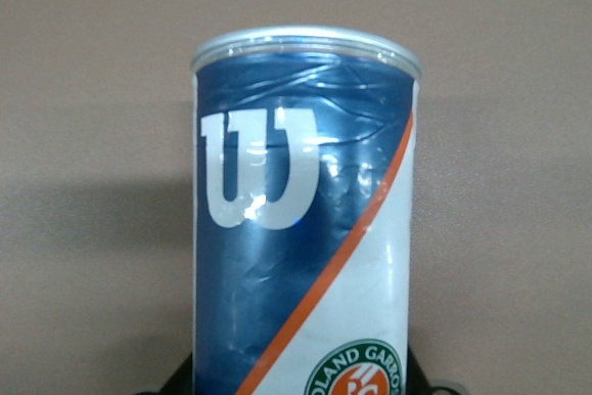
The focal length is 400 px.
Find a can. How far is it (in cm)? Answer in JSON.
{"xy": [305, 110], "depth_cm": 10.1}
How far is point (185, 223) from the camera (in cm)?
16.8
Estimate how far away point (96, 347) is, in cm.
16.6
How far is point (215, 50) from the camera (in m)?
0.104
